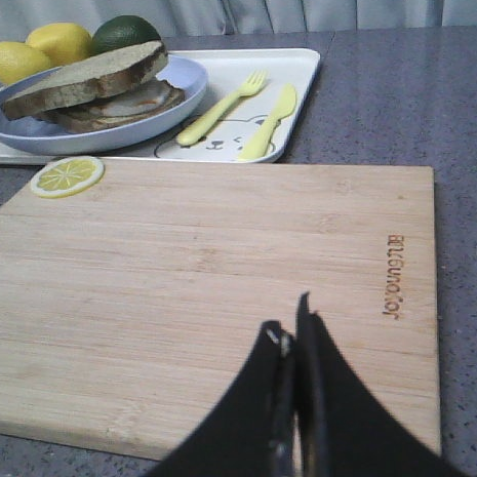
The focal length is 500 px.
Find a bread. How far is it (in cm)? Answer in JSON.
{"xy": [108, 74], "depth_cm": 44.3}
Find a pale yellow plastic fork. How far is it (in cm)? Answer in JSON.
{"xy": [190, 135], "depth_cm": 47.8}
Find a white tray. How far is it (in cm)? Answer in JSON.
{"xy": [292, 66], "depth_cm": 60.7}
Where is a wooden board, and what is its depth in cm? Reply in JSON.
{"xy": [117, 300], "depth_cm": 30.6}
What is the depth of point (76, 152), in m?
0.451
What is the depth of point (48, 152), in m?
0.451
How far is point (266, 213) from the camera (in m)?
0.358
